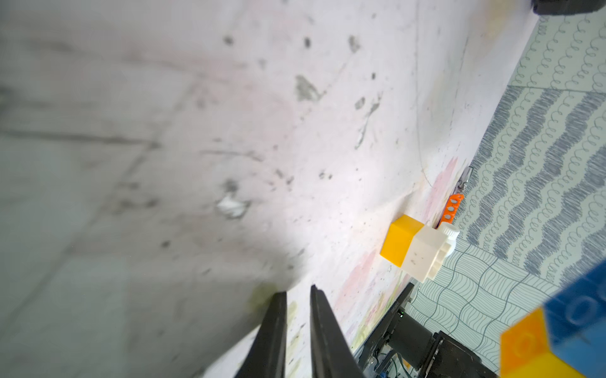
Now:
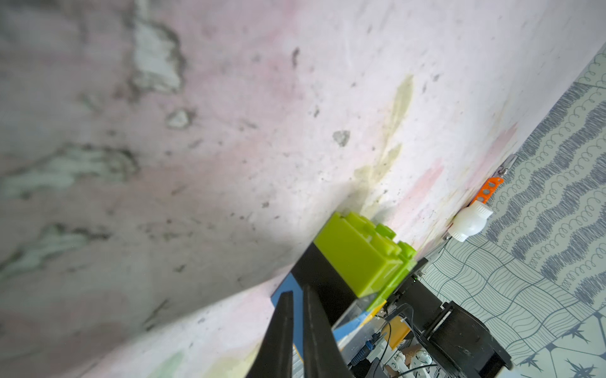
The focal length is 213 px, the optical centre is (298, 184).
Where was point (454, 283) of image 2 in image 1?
[449, 292]
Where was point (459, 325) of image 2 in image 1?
[449, 363]
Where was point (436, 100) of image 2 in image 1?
[316, 254]
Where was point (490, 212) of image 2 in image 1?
[457, 232]
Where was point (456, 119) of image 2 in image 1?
[360, 231]
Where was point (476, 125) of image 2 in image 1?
[395, 207]
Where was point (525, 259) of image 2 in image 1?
[507, 257]
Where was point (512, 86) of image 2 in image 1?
[421, 160]
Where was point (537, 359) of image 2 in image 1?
hidden
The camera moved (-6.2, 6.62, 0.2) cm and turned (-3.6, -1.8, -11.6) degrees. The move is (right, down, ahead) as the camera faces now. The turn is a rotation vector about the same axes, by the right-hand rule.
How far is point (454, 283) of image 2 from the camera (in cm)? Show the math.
In image 1: (449, 292)
Lens distortion: small, but non-square pixels can throw off triangulation
Depth ≈ 61.0 cm
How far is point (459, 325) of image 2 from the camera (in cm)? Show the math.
In image 1: (449, 363)
Lens distortion: small, but non-square pixels can throw off triangulation
Depth ≈ 30.8 cm
